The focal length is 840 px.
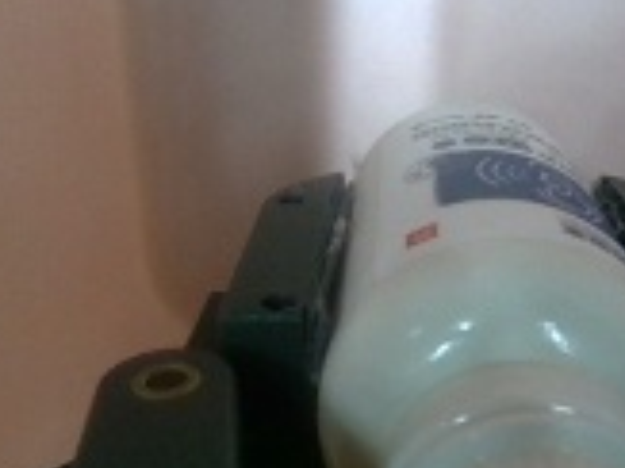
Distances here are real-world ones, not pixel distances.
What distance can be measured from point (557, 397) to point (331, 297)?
27mm

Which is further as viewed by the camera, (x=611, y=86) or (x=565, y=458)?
(x=611, y=86)

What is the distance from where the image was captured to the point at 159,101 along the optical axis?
15.1cm

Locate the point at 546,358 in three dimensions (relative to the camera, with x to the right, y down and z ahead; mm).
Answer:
(19, 10, 66)

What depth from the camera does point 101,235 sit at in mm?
163

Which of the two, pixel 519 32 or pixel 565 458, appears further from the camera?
pixel 519 32

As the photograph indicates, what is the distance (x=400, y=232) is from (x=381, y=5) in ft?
0.240

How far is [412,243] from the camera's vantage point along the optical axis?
7.5 cm

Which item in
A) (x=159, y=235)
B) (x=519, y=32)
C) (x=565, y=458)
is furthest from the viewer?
(x=159, y=235)

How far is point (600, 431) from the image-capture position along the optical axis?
6.0cm

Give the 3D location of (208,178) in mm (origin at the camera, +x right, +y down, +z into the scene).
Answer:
(-19, -10, 156)

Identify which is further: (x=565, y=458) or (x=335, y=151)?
(x=335, y=151)

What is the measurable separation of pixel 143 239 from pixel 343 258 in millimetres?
84

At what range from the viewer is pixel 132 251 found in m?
0.164

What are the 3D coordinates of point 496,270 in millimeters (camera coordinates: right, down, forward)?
(15, 3, 69)

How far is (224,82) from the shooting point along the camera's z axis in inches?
5.85

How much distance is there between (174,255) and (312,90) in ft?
0.140

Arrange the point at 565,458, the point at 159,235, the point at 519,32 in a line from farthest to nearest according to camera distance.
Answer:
the point at 159,235 → the point at 519,32 → the point at 565,458

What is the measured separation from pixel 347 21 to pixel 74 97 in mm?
51

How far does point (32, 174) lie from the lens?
0.160 meters

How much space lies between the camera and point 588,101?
0.462 ft

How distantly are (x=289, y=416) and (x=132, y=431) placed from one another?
0.62 inches

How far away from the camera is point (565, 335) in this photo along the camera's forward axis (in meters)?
0.067
